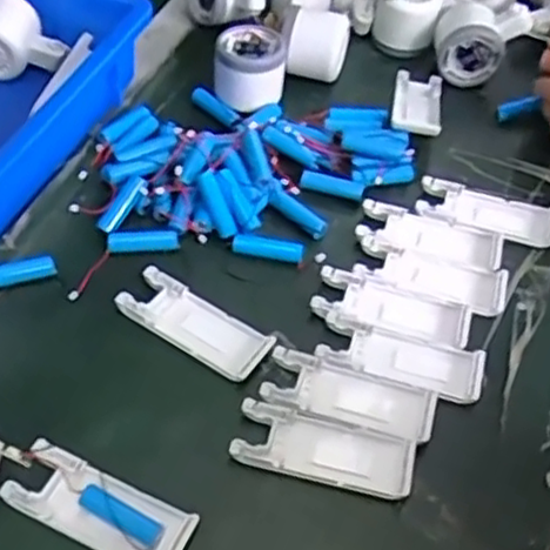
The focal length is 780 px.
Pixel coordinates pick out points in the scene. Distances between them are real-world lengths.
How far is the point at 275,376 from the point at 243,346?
0.096 ft

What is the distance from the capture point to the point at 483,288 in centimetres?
55.8

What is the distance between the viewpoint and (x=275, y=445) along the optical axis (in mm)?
463

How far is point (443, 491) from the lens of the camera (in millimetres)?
456

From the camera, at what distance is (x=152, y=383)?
19.19 inches

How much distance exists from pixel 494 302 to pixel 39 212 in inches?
13.23

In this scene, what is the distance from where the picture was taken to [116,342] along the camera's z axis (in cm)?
50.6

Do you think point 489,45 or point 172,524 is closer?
point 172,524

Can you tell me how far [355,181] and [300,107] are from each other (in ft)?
0.454

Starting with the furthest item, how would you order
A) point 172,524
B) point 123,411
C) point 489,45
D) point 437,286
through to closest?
1. point 489,45
2. point 437,286
3. point 123,411
4. point 172,524

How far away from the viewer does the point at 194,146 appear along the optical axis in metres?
0.575

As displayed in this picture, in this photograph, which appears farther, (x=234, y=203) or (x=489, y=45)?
(x=489, y=45)

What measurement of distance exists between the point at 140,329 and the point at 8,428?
108 mm

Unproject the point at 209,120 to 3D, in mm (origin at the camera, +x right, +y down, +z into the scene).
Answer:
(-56, -132, 670)

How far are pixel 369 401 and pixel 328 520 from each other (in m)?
0.084

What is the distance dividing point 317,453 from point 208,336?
111 millimetres

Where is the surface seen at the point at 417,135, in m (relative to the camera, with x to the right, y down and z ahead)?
(0.118, -0.115, 0.654)

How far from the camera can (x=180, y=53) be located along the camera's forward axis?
0.718m

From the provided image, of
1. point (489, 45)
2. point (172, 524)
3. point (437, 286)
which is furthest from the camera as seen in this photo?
point (489, 45)

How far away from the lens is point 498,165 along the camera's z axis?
66.6 centimetres

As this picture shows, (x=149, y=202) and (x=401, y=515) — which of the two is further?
(x=149, y=202)

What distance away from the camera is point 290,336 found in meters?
0.531

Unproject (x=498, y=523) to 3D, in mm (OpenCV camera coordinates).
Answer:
(128, 142, 447)
